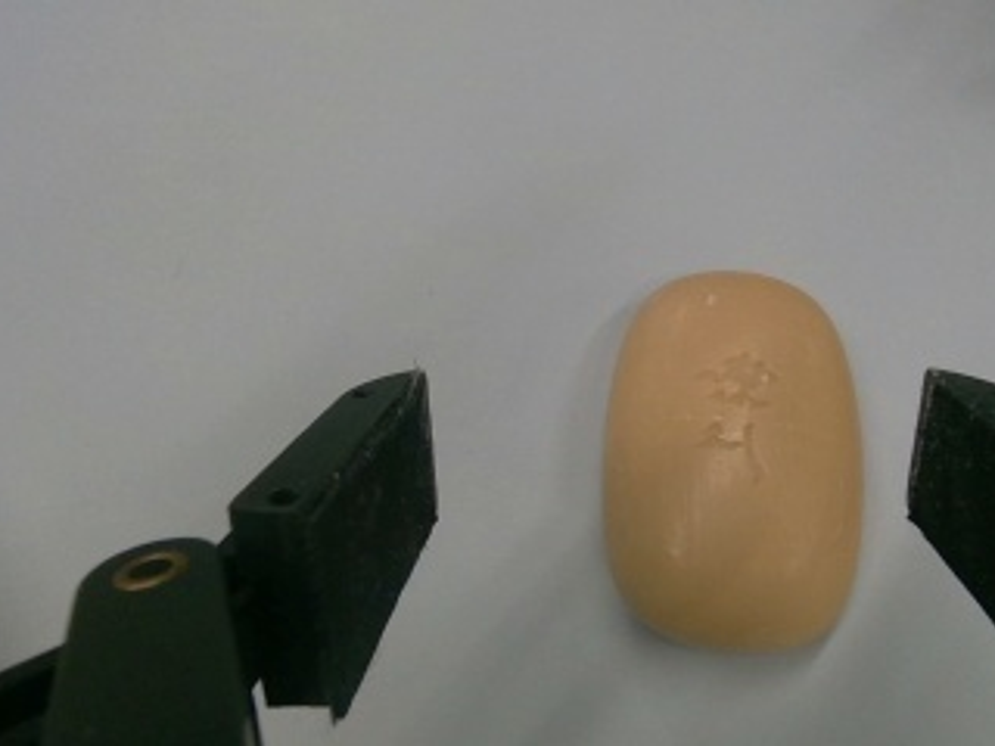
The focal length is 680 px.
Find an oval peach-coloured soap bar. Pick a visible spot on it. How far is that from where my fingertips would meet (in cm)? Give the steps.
Where the fingertips would meet: at (657, 418), depth ≈ 11.4 cm
Oval peach-coloured soap bar: at (729, 430), depth ≈ 14.7 cm
Ahead = object depth - fingertip depth = 14.7 - 11.4 = 3.3 cm
Right of the fingertips ≈ 1.8 cm
Down from the fingertips ≈ 0.5 cm
Total distance = √(ahead² + right² + down²) = √(3.3² + 1.8² + 0.5²) = 3.8 cm
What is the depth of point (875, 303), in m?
0.189
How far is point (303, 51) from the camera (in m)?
0.254
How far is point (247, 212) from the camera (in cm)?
21.6
